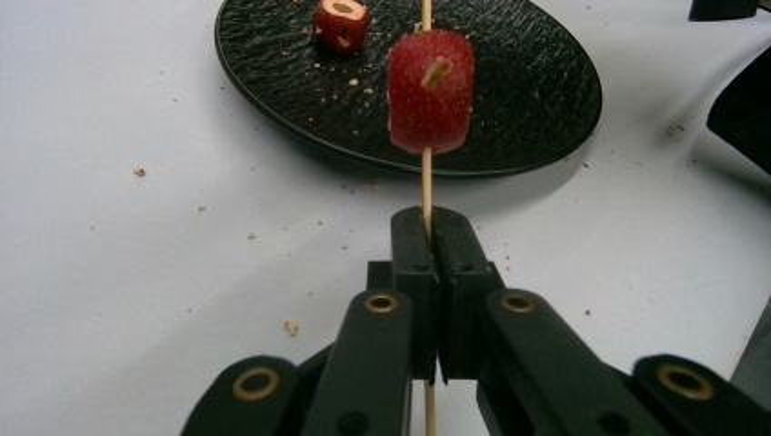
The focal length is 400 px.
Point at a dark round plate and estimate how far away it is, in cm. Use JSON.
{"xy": [317, 89], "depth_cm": 19.2}
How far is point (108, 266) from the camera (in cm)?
13.7
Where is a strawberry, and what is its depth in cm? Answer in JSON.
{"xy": [431, 55], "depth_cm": 8.0}
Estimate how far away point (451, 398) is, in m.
0.121
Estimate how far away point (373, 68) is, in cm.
21.5
